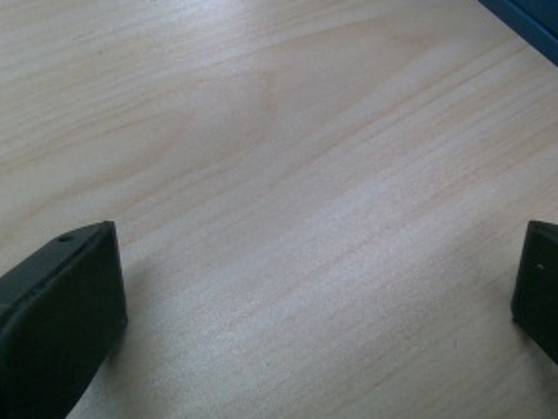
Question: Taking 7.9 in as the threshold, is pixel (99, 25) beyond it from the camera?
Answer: No.

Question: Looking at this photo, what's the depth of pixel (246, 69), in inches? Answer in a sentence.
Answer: The depth is 5.2 in.

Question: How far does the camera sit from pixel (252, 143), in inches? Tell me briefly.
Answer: Maybe 4.7 in.

